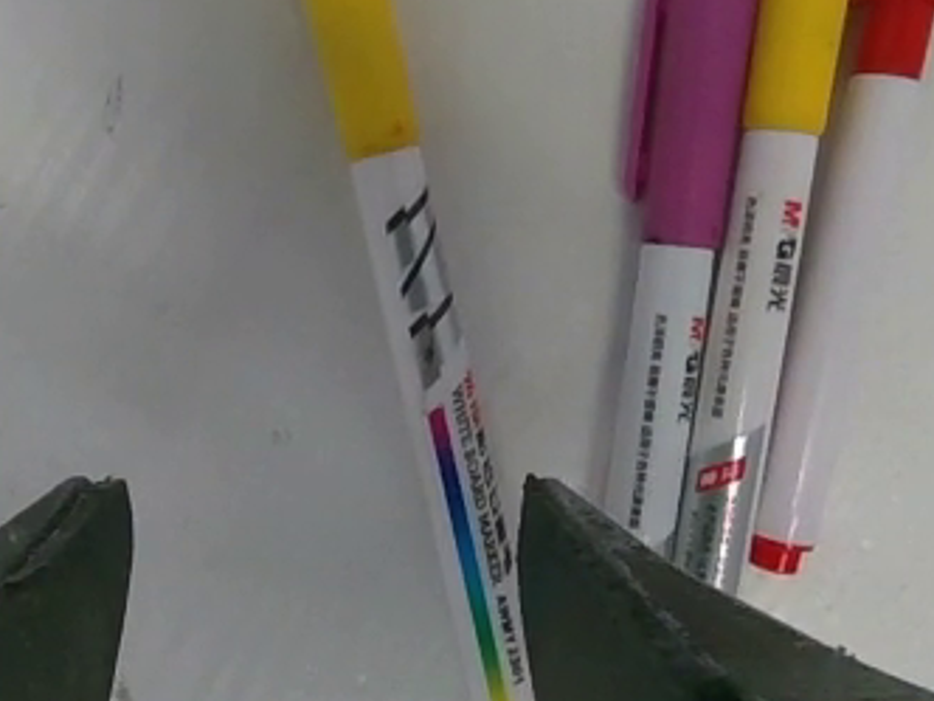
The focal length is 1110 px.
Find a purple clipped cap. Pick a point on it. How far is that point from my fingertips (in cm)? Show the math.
Where the fingertips would meet: pixel (320, 505), depth ≈ 14.9 cm
Purple clipped cap: pixel (685, 133), depth ≈ 15.0 cm
Ahead = object depth − fingertip depth = 15.0 − 14.9 = 0.1 cm
Right of the fingertips ≈ 5.0 cm
Down from the fingertips ≈ -5.1 cm
Straight-line distance = √(ahead² + right² + down²) = √(0.1² + 5.0² + (-5.1)²) = 7.1 cm
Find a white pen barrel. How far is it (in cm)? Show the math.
Pixel: (865, 161)
Edge pixels: (775, 571), (883, 76)
Apparent size = √((883 − 775)² + (571 − 76)²) = 507 px
Actual size ≈ 7.0 cm
Depth = focal length × actual size / apparent size = 1110 × 7.0 / 507 = 15.3 cm
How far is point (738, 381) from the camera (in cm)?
15.2
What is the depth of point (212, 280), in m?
0.164
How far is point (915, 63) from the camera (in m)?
0.149
